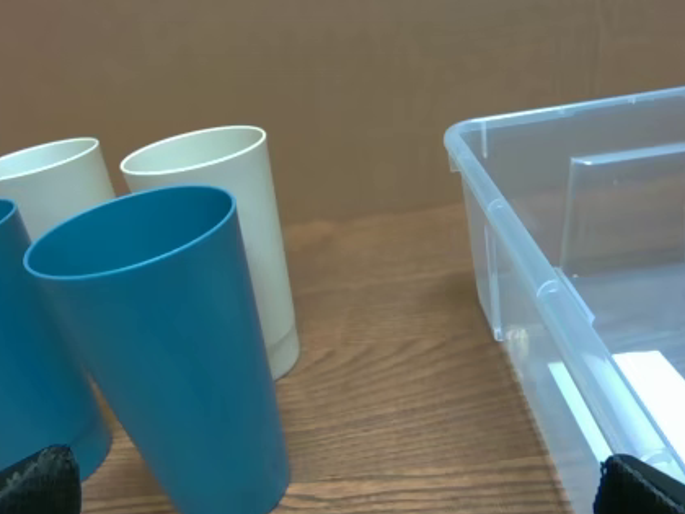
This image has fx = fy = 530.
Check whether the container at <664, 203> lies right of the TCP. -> yep
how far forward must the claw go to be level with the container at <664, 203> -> 31.5 cm
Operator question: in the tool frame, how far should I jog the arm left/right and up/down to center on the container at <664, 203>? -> 24.4 cm right, 4.7 cm down
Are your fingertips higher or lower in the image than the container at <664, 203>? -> lower
